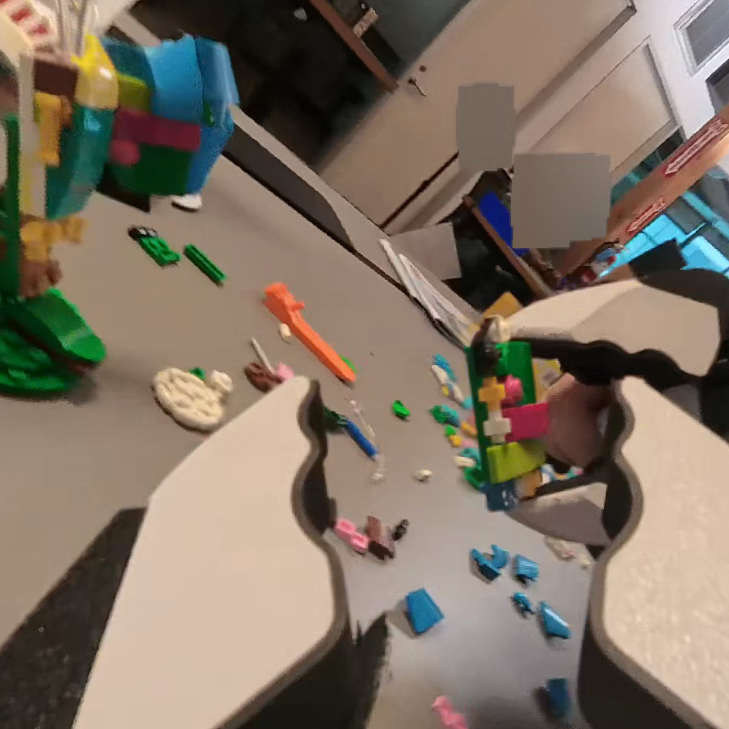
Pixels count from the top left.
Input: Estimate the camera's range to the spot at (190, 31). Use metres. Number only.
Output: 1.699
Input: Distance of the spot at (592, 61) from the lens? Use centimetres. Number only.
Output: 458.6
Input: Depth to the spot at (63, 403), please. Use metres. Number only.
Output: 0.211
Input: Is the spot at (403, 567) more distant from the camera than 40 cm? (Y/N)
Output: N
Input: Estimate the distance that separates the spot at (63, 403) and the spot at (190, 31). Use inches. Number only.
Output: 67.7
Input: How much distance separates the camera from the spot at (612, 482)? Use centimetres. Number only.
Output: 9.6
